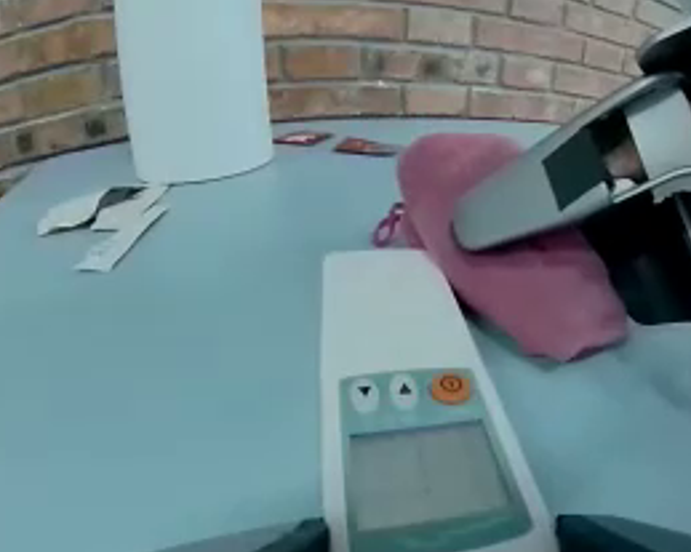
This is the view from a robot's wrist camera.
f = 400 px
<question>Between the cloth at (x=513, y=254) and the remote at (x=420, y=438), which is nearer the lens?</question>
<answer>The remote.</answer>
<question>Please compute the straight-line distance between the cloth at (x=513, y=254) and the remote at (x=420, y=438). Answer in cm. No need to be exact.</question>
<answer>9 centimetres.</answer>
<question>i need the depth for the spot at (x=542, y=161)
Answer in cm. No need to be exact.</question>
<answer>13 centimetres.</answer>
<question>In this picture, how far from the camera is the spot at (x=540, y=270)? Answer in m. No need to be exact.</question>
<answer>0.15 metres.</answer>
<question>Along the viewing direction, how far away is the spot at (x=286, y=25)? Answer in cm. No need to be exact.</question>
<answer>54 centimetres.</answer>
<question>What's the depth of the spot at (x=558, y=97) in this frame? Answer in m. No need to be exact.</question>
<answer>0.67 metres.</answer>
